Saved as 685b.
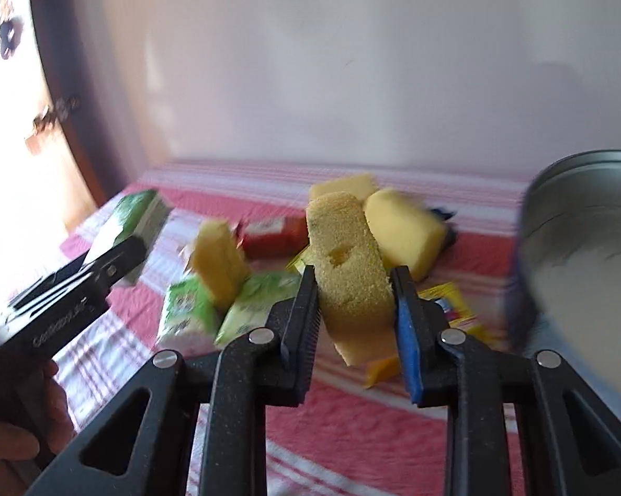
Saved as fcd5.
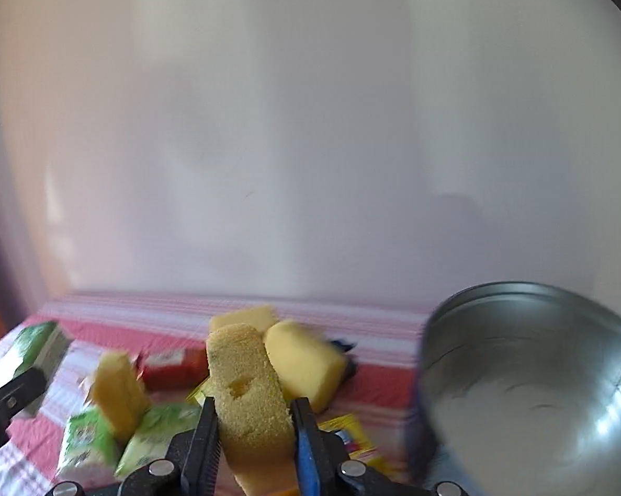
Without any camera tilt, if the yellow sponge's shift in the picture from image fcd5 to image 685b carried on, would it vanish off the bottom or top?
top
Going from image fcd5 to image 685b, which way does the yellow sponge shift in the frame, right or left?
right
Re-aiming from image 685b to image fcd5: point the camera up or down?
up
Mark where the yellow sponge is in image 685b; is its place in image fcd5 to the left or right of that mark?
left
